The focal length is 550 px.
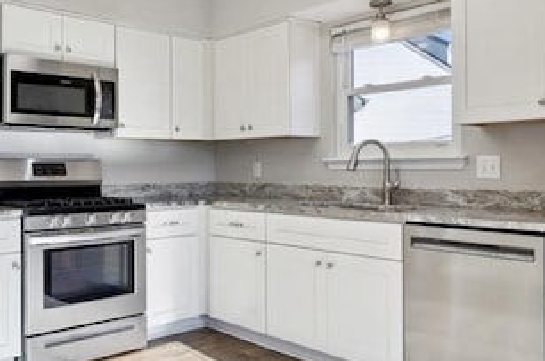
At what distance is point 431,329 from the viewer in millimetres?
2680

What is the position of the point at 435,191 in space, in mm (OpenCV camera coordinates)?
(921, 60, 3316)

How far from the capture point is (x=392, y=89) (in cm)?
367

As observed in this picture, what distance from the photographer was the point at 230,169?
15.1 ft

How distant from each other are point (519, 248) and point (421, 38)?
5.36ft

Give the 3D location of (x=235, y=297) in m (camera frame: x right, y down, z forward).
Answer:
(-0.25, 0.77, 3.63)

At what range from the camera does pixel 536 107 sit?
2.63 meters

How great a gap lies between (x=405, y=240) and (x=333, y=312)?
603 mm

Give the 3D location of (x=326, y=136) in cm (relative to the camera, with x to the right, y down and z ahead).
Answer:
(36, -31, 393)

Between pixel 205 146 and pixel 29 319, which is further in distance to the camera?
pixel 205 146

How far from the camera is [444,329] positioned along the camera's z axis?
8.65 feet

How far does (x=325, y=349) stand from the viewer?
311 centimetres

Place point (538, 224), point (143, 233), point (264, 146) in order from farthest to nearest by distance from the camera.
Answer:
1. point (264, 146)
2. point (143, 233)
3. point (538, 224)

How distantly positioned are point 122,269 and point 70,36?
153 centimetres

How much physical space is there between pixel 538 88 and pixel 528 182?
0.54 meters

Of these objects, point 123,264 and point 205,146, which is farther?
point 205,146

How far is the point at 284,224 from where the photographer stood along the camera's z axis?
10.9ft

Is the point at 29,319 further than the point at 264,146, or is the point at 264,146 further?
the point at 264,146

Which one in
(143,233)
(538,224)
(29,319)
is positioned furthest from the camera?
(143,233)

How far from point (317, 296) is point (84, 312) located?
4.42 feet

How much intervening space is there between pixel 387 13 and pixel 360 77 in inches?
18.3

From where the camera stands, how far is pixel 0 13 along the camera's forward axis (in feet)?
10.2

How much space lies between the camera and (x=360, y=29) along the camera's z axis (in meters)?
3.80
